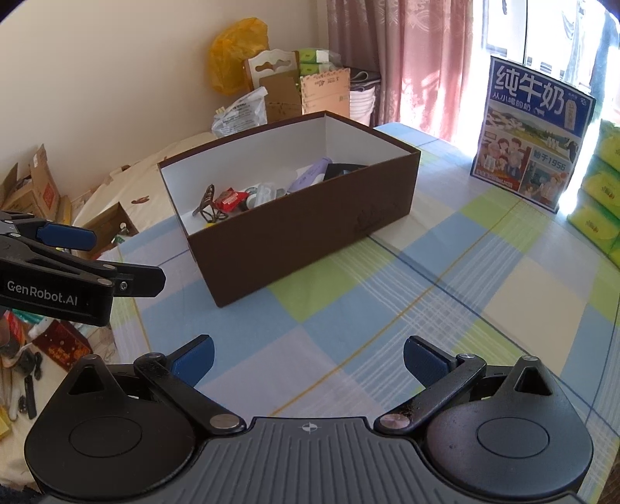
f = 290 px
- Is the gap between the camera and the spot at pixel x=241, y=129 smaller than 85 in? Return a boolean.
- True
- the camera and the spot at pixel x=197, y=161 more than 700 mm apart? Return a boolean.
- False
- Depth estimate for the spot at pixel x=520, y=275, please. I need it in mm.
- That's 357 mm.
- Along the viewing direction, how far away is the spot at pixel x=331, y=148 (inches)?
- Depth: 22 in.
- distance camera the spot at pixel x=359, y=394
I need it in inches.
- Roughly 11 in from the viewpoint.
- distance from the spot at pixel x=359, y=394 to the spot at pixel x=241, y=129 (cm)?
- About 123 cm apart.
